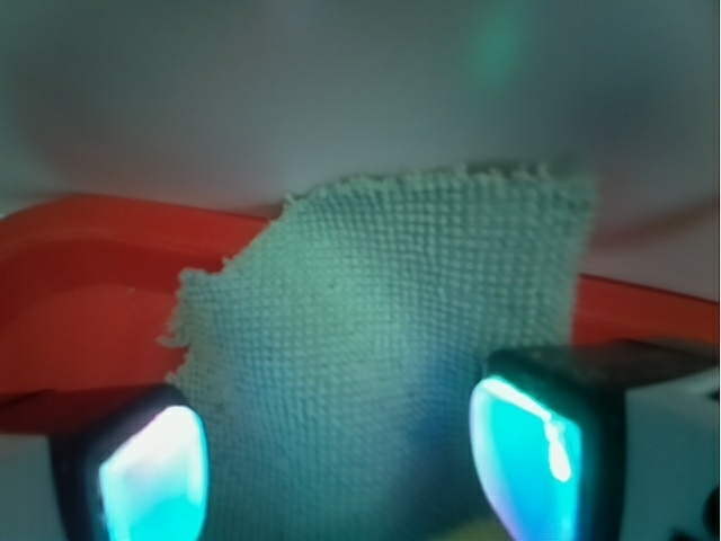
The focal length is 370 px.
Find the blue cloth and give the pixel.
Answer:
(383,293)

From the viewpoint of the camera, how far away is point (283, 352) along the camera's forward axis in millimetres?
91
